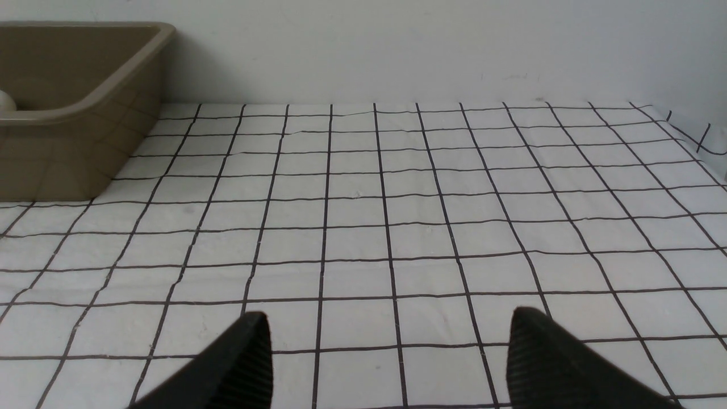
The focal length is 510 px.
The surface at (649,220) and the surface at (661,162): which is further from the camera? -> surface at (661,162)
What's the 3D distance the surface at (243,187) to the surface at (505,222), in cm? Number only. -> 21.9
Can you tell how far the surface at (418,126) is from the camera, in cm? Number only. -> 52.9
What's the spatial distance between the surface at (661,162) and the surface at (418,126), in cm? Number only. -> 22.7
